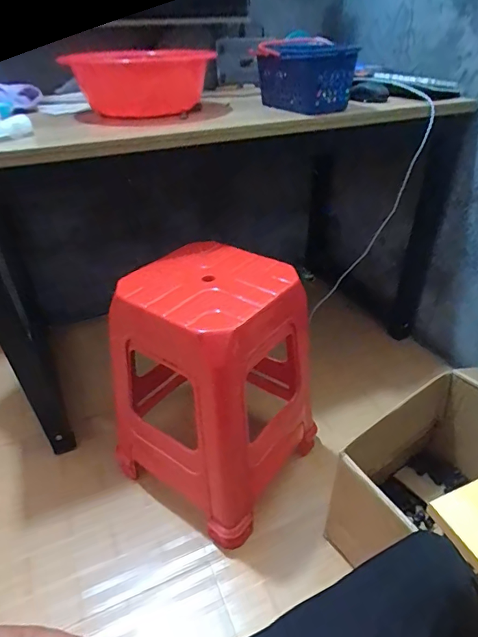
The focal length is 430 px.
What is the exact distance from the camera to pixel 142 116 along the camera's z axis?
907 millimetres

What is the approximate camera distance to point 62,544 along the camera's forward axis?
2.959 ft

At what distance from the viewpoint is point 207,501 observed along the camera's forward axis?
0.839 m

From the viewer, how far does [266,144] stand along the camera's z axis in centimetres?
87.0

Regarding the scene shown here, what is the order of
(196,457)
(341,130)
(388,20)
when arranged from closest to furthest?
(196,457) → (341,130) → (388,20)

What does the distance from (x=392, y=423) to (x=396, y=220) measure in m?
0.696

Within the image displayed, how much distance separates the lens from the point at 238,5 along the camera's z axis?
113.0cm

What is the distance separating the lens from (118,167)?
2.792 ft

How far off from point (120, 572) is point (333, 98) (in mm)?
1080

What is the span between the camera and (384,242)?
132.5cm

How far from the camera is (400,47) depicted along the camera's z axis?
123.1 cm

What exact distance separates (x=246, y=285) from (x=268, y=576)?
575 millimetres

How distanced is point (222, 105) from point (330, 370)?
0.989 meters

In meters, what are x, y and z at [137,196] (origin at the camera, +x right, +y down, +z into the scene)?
(-0.229, -0.275, 0.957)

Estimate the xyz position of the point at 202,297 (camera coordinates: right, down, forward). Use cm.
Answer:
(-6.4, -3.6, 74.2)

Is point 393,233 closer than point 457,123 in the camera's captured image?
No

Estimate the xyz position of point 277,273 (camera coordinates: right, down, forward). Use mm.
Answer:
(73, -86, 819)

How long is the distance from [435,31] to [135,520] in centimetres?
143.5

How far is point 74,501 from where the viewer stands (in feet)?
3.200

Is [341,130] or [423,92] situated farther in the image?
[423,92]

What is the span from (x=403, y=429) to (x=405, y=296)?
684mm

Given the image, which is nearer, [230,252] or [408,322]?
[230,252]

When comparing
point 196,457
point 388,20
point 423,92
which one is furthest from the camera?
point 388,20
